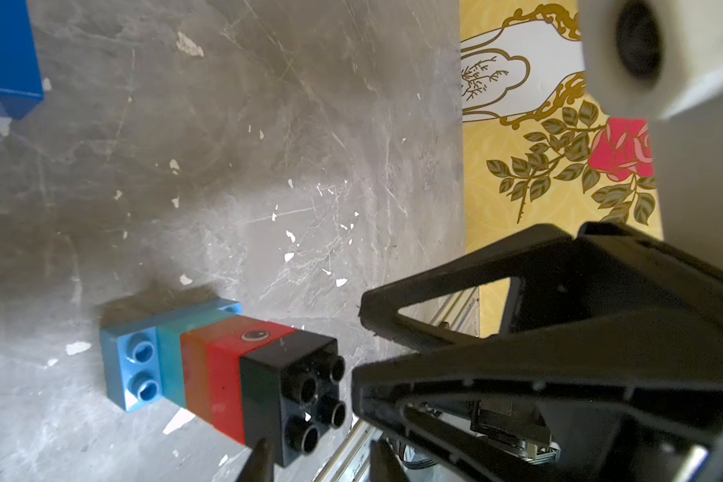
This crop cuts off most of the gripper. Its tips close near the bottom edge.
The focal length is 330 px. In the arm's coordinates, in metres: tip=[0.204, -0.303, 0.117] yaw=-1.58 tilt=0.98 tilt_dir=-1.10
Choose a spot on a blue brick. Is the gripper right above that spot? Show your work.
Blue brick: pixel (133, 361)
Spot straight below the gripper: (233, 417)
Gap right in the picture ≈ -0.010 m
Gap up in the picture ≈ 0.011 m
Picture right, in the arm's axes = (cos(yaw), sin(yaw)) = (cos(-1.58), sin(-1.58)) = (-0.009, -1.000)
Picture up, in the arm's axes = (-sin(yaw), cos(yaw)) = (1.000, -0.009)
Move = gap right * picture right + gap up * picture up = -0.010 * (-0.009, -1.000) + 0.011 * (1.000, -0.009) = (0.011, 0.010) m
New position = tip + move = (0.204, -0.303) + (0.011, 0.010) = (0.215, -0.293) m
Distance to move = sqrt(0.011^2 + 0.010^2) = 0.015 m
Lined up (within 0.02 m)? 0.015 < 0.02, so yes
